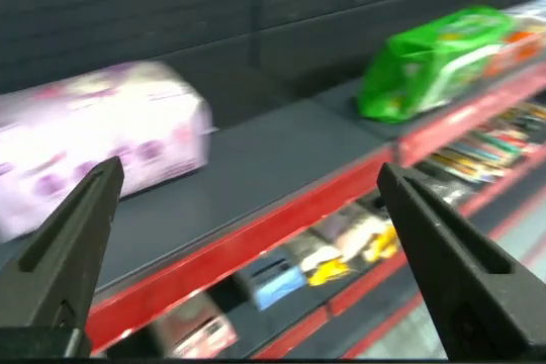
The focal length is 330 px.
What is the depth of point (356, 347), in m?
1.015
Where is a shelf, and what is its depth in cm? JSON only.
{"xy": [239, 207], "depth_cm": 34.4}
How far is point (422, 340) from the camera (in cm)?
113.2
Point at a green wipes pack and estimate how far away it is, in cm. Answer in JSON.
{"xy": [436, 56], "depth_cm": 36.9}
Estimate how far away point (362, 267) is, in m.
0.775
